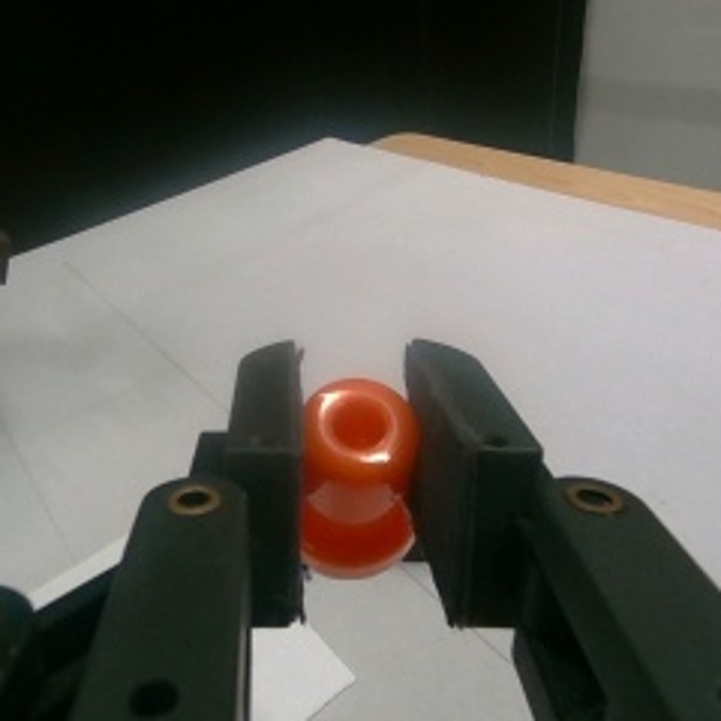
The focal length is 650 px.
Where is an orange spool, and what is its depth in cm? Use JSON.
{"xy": [362, 431], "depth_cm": 9.7}
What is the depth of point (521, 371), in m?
0.305
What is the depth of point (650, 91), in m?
1.564
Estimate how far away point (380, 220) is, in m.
0.469
